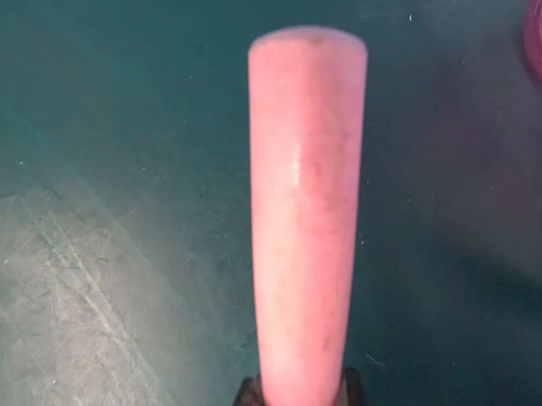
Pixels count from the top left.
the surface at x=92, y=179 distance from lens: 20.7 centimetres
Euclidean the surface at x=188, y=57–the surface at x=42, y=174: 11.2 centimetres
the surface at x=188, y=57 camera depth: 23.1 centimetres
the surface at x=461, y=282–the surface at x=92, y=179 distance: 24.2 centimetres
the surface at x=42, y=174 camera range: 20.3 centimetres
